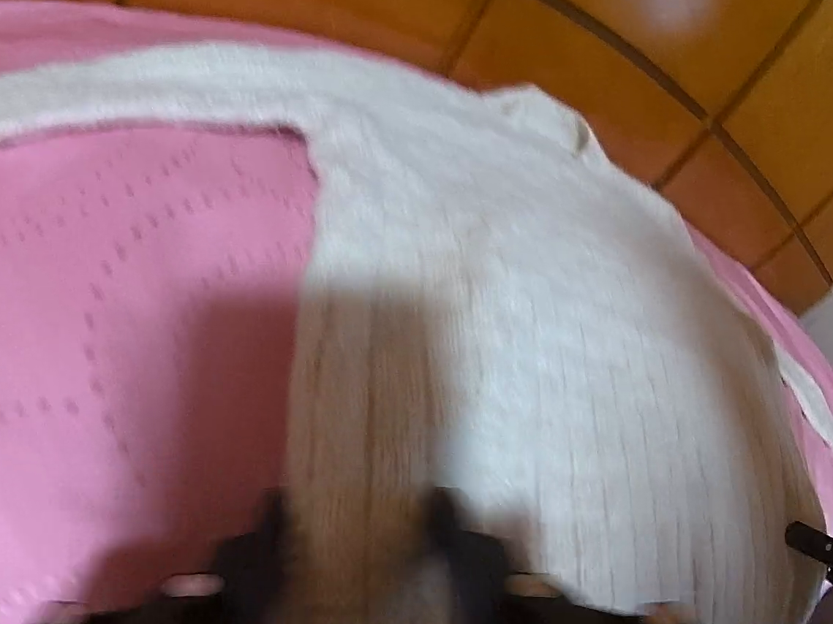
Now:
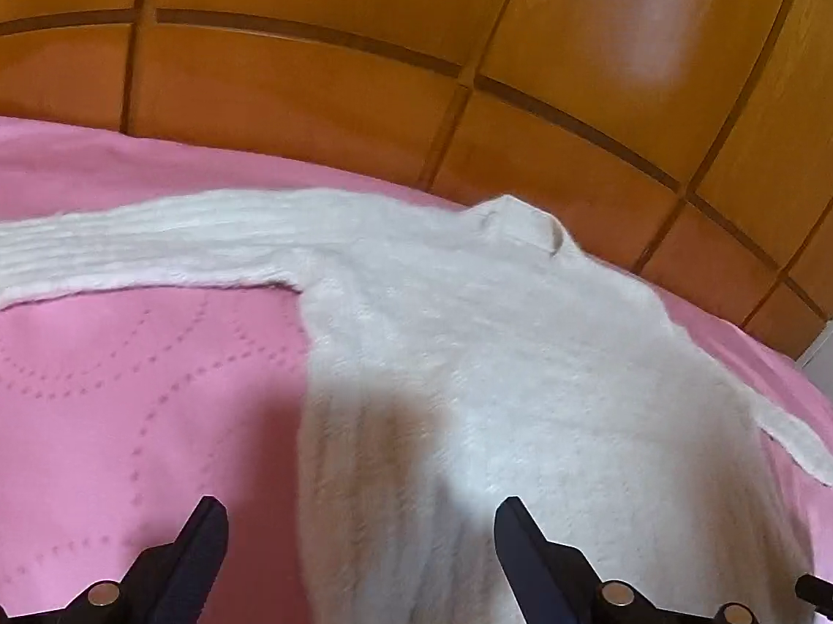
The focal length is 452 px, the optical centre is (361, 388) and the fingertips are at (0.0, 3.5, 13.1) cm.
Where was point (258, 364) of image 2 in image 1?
[257, 201]
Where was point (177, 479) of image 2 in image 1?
[145, 330]
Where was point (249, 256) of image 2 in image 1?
[253, 101]
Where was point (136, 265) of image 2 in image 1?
[120, 101]
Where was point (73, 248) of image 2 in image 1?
[49, 92]
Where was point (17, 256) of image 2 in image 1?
out of view
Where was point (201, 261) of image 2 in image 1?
[197, 101]
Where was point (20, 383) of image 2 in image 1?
out of view
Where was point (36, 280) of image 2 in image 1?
[2, 119]
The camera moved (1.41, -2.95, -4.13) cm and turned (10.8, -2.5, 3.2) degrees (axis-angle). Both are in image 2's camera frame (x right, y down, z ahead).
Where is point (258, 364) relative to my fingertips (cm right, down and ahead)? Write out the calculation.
Same point in image 1: (257, 201)
Lens distortion: too large to triangulate
Depth by eye ≈ 24.1 cm
Right of the camera = (x − centre x) × depth / focal length = (258 − 361) × 24.1 / 452 = -5.5 cm
Down from the camera = (y − centre y) × depth / focal length = (364 − 388) × 24.1 / 452 = -1.3 cm
From the fingertips = (right, down, depth) − fingertips = (-5.5, -1.3, 24.1) − (0.0, 3.5, 13.1) = (-5.5, -4.8, 11.0) cm
Between the fingers? no
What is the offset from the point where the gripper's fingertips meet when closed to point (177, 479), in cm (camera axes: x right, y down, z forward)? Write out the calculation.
Same point in image 1: (145, 330)
Lens distortion: too large to triangulate
Depth by eye ≈ 18.3 cm
Right of the camera ≈ -8.1 cm
Down from the camera ≈ 4.0 cm
From the fingertips = (right, down, depth) − fingertips = (-8.1, 4.0, 18.3) − (0.0, 3.5, 13.1) = (-8.1, 0.5, 5.2) cm
Between the fingers? no
